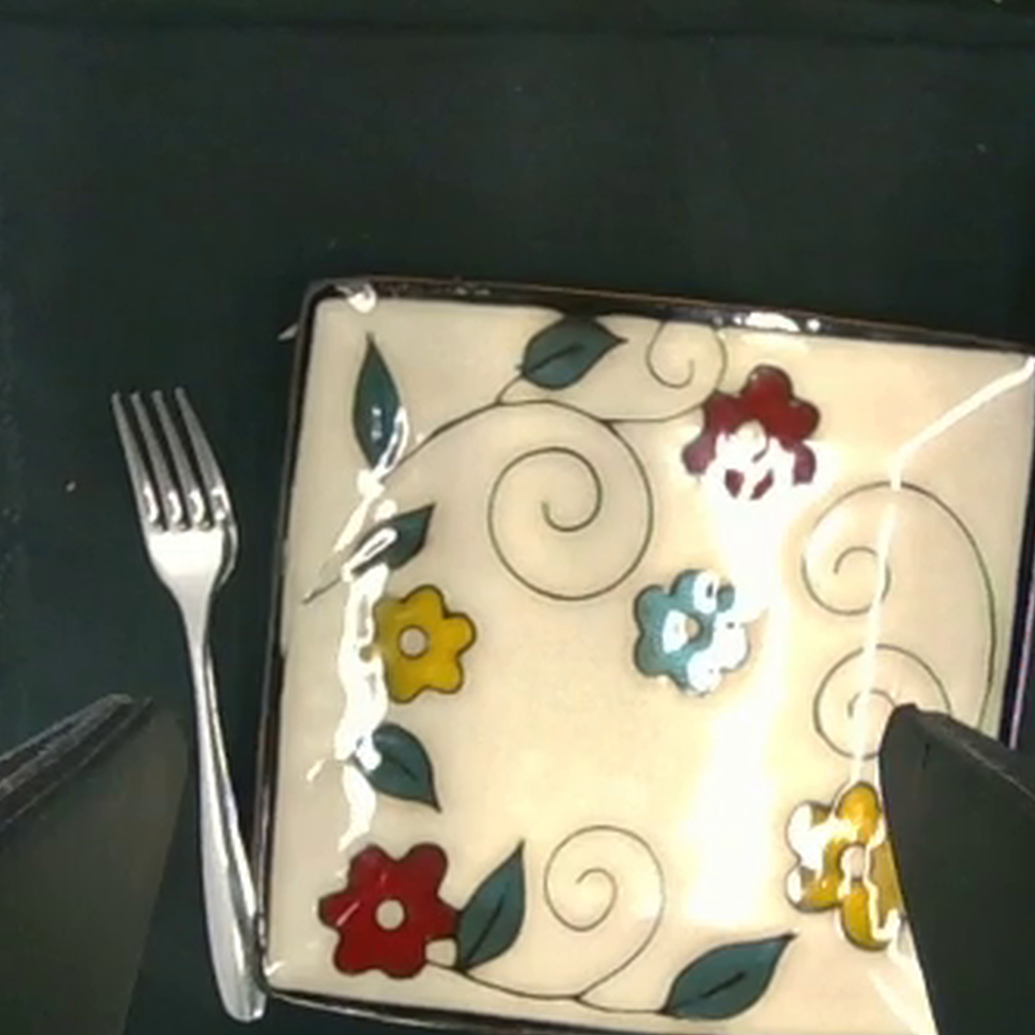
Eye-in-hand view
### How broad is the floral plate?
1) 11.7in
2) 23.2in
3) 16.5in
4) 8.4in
4

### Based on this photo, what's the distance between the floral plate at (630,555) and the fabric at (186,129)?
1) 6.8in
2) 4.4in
1

